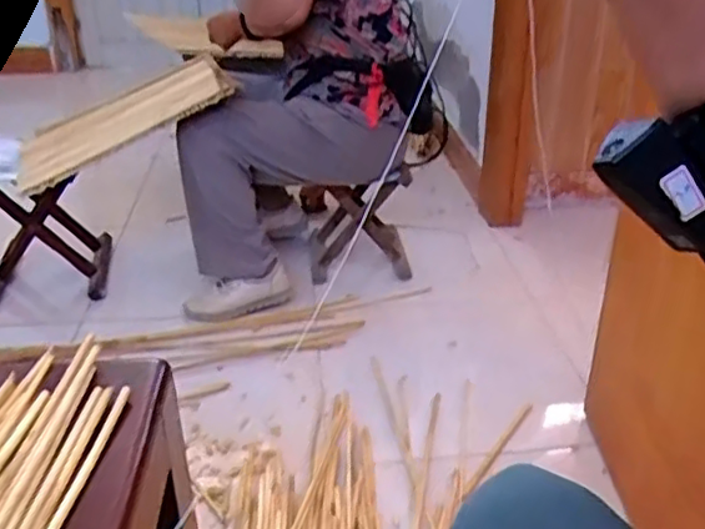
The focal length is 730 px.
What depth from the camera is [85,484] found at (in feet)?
1.856

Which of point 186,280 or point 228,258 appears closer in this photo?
point 228,258

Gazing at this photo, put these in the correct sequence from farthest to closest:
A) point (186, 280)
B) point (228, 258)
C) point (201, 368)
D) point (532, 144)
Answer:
point (186, 280), point (532, 144), point (228, 258), point (201, 368)

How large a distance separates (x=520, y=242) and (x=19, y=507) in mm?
1662

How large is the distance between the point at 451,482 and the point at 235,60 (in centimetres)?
149.6

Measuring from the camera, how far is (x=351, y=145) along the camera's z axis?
64.14 inches

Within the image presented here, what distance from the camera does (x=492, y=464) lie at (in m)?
1.199

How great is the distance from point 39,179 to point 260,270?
0.488m

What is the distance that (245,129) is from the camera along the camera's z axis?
1.565 meters

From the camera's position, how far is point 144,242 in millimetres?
2404

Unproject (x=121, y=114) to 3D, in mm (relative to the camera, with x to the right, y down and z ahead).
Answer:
(-482, -314, 1555)

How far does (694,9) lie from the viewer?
0.334 metres

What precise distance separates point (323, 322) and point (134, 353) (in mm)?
415

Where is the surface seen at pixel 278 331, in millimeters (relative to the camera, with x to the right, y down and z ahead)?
(-162, 147, 1627)

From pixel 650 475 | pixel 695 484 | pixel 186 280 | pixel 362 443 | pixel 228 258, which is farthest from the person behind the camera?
pixel 186 280

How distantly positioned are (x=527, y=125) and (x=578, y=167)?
0.869 ft

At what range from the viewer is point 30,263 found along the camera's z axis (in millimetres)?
1990

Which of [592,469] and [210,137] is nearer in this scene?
[592,469]

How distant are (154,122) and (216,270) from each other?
386 mm

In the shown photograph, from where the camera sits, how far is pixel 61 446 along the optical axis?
1.909 ft

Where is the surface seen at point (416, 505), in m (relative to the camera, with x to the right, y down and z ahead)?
(0.100, 0.377, 1.142)

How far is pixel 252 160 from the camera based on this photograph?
1.628m

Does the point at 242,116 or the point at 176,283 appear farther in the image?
the point at 176,283
